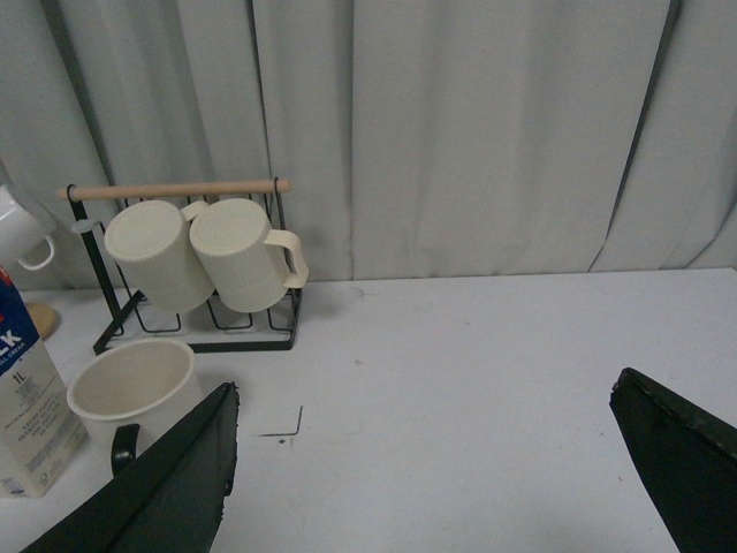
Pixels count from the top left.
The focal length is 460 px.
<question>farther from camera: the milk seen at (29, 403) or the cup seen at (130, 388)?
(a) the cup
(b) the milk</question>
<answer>a</answer>
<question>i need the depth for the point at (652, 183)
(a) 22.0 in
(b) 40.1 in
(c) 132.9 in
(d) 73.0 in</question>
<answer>a</answer>
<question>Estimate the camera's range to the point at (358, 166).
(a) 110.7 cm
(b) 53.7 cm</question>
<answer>b</answer>
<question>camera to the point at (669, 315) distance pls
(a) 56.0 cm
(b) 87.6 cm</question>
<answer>a</answer>
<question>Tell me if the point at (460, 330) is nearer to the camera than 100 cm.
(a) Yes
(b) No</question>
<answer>a</answer>
